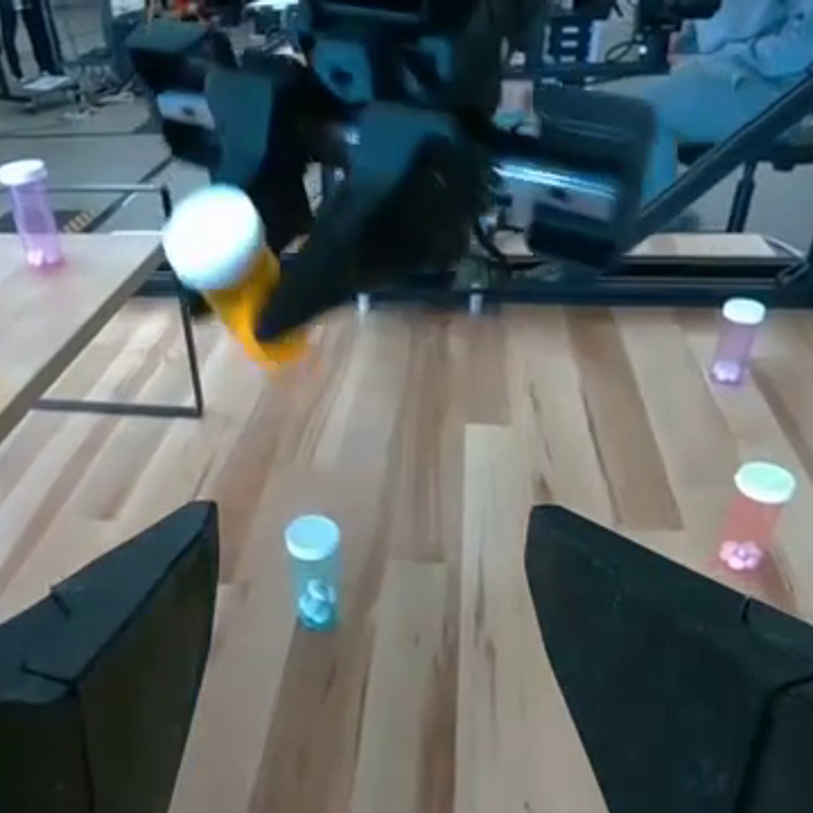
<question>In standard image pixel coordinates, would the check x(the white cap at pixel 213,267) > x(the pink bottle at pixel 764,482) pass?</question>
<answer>No.</answer>
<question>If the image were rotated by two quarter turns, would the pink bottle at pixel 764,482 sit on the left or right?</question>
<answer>Left.</answer>
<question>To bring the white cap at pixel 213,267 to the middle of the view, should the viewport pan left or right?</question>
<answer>Left.</answer>
